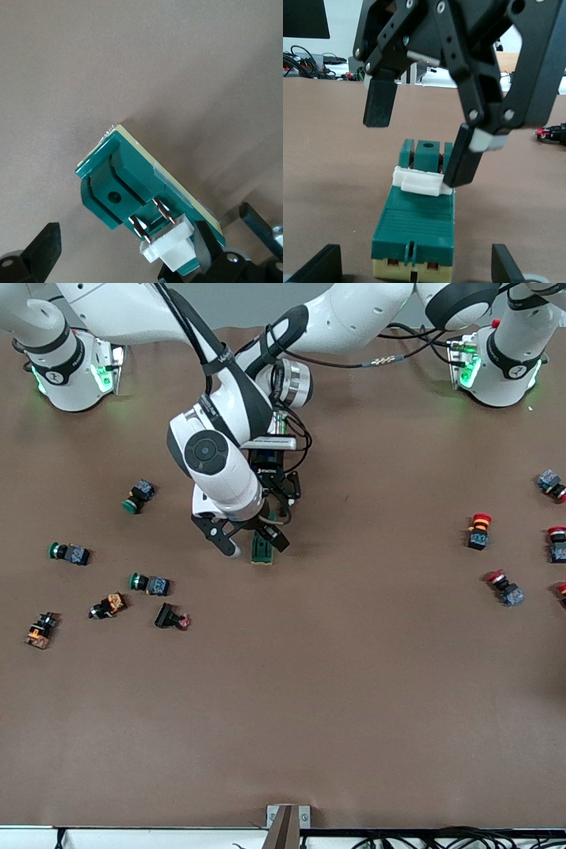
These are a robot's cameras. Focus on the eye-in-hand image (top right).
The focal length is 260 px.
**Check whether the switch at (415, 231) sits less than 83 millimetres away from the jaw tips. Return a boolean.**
true

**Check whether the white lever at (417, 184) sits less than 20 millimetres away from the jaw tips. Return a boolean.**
false

